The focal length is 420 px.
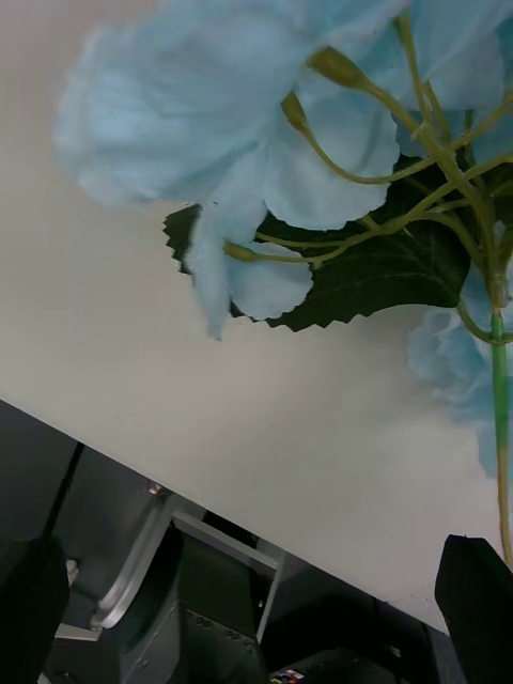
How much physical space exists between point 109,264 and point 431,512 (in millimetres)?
215

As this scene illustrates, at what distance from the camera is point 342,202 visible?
0.099m

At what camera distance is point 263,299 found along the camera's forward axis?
0.376 feet

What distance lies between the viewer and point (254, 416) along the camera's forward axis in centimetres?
21.3

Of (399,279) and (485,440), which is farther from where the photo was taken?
(485,440)

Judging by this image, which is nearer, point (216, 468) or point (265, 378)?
point (265, 378)

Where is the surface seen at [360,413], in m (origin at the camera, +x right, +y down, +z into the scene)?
(0.052, 0.035, 0.205)

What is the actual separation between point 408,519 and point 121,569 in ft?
1.247

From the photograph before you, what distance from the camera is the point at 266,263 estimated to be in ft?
0.366

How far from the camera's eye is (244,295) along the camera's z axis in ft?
0.374

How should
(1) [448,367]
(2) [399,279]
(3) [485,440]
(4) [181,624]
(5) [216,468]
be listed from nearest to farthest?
(2) [399,279]
(1) [448,367]
(3) [485,440]
(5) [216,468]
(4) [181,624]

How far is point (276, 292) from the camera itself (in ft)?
0.375

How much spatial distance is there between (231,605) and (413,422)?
38.8 cm

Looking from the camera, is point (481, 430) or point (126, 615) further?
point (126, 615)

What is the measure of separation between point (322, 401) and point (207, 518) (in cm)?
39.5

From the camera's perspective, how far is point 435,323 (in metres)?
0.174

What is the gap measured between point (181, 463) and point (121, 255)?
0.398 ft

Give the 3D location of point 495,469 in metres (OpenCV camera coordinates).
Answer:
(0.125, 0.066, 0.215)

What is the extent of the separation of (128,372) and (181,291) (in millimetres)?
54

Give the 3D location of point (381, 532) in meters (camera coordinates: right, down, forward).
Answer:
(0.076, 0.114, 0.250)

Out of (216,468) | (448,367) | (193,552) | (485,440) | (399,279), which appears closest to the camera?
(399,279)

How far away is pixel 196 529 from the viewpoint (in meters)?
0.526

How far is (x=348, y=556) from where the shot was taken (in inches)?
10.40
